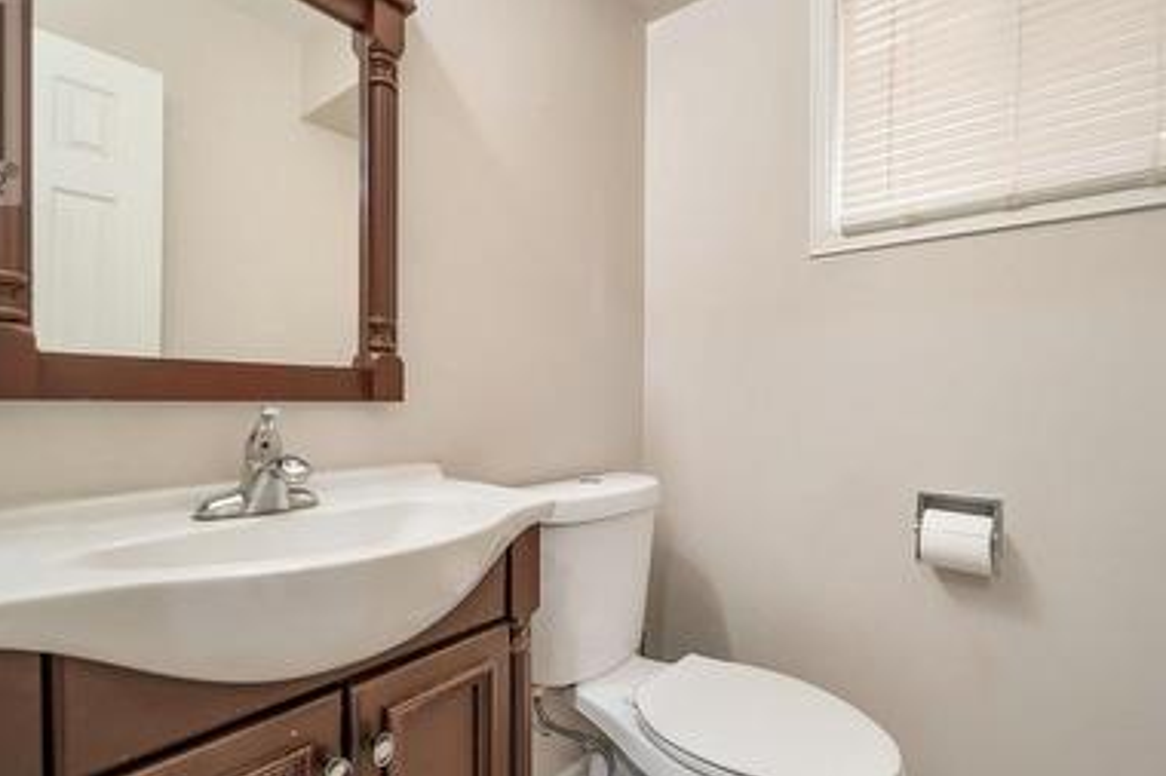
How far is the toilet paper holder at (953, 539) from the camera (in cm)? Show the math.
Edge pixels: (914, 534), (1003, 534)
Actual size ≈ 17.3 cm
Size in the image = 1003 − 914 = 89 px
Focal length ≈ 610 px
Distance = focal length × actual size ÷ size in the image = 610 × 17.3 ÷ 89 = 118.6 cm
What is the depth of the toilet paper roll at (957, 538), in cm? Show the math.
Edge pixels: (918, 541), (994, 540)
Actual size ≈ 14.3 cm
Size in the image = √((994 − 918)² + (541 − 540)²) = 76 px
Distance = focal length × actual size ÷ size in the image = 610 × 14.3 ÷ 76 = 114.8 cm
